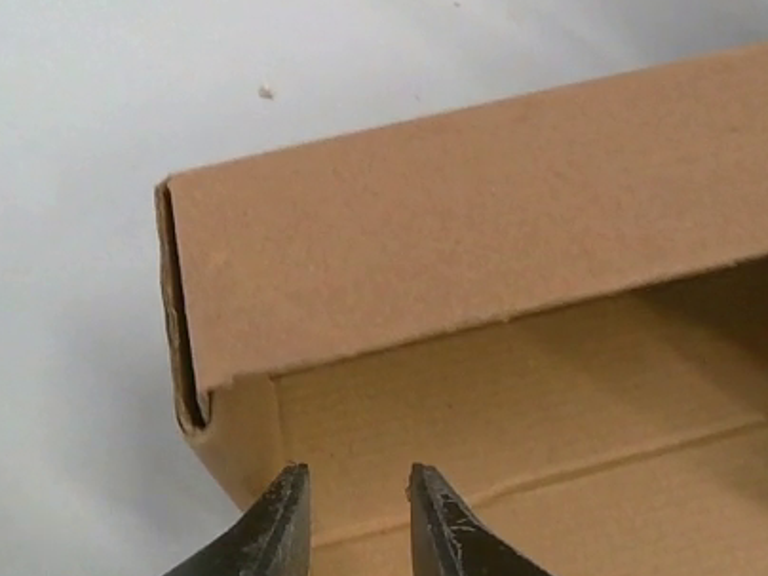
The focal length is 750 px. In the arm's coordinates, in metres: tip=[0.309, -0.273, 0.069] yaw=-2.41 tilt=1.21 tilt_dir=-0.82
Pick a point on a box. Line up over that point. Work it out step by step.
Box: at (624, 343)
Going straight down, the gripper lands at: (372, 506)
Gap right in the image: about 0.073 m
Gap up in the image: about 0.047 m
Image right, in the arm's axes = (cos(yaw), sin(yaw)) = (cos(-2.41), sin(-2.41)) = (-0.744, -0.668)
Image up, in the arm's axes = (-sin(yaw), cos(yaw)) = (0.668, -0.744)
Move = gap right * image right + gap up * image up = 0.073 * (-0.744, -0.668) + 0.047 * (0.668, -0.744) = (-0.023, -0.084) m
Goal = tip + move = (0.309, -0.273) + (-0.023, -0.084) = (0.286, -0.357) m
Distance to move = sqrt((-0.023)^2 + (-0.084)^2) = 0.087 m
Lined up to begin with (within 0.02 m)? 0.087 >= 0.02, so no
